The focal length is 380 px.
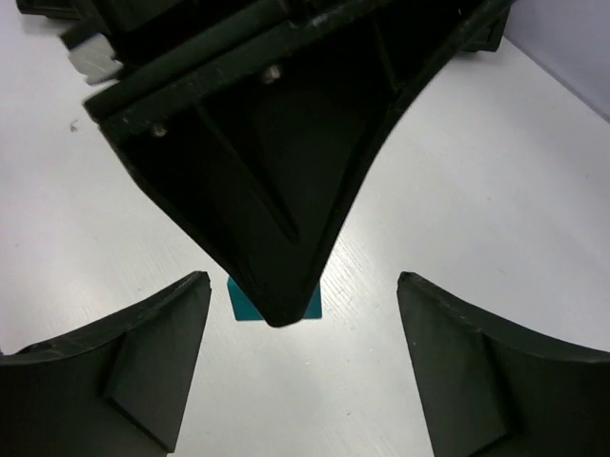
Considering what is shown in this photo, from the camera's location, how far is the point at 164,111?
7.6 cm

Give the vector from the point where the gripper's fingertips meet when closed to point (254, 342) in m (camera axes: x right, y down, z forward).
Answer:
(-0.043, 0.082, 0.186)

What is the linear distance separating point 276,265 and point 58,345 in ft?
0.187

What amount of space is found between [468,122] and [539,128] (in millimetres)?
90

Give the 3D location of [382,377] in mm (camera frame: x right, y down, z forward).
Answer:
(71, 132, 328)

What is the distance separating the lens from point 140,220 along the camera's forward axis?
1.242 ft

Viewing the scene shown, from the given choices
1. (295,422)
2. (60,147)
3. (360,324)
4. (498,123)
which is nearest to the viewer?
(295,422)

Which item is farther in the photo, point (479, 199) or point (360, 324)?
point (479, 199)

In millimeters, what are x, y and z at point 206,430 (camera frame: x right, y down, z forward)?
(-78, 167, 304)

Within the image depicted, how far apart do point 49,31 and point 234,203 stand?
55.3cm

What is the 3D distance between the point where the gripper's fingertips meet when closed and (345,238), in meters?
0.238

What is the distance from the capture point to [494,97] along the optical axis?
476mm

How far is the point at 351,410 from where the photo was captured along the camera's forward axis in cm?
31.5

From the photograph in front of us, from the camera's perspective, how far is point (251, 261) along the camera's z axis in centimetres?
11.2

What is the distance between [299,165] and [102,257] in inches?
12.99

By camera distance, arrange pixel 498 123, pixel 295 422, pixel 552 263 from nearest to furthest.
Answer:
pixel 295 422
pixel 552 263
pixel 498 123

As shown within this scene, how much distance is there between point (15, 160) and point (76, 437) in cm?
44.2

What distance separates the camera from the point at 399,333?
345 millimetres

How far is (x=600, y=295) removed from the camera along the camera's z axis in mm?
371

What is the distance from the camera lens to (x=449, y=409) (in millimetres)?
98

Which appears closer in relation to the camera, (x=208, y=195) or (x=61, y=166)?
(x=208, y=195)

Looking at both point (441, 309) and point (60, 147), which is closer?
point (441, 309)

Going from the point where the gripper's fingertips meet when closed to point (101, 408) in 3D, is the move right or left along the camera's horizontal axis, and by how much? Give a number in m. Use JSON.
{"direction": "left", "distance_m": 0.040}

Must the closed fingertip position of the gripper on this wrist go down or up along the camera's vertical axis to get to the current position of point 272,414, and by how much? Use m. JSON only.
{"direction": "down", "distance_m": 0.136}

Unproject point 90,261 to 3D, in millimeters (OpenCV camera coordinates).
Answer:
(-203, 33, 358)

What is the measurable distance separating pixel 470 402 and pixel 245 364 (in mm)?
270

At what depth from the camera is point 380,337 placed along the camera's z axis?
0.343 meters
